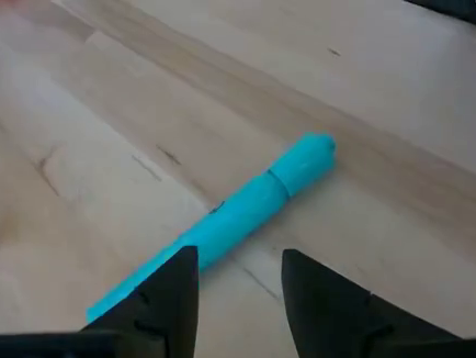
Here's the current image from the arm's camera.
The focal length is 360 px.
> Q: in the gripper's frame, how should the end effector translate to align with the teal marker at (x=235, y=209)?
Approximately 1 millimetre left and 4 millimetres up.
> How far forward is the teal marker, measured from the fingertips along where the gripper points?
About 36 millimetres, forward only.
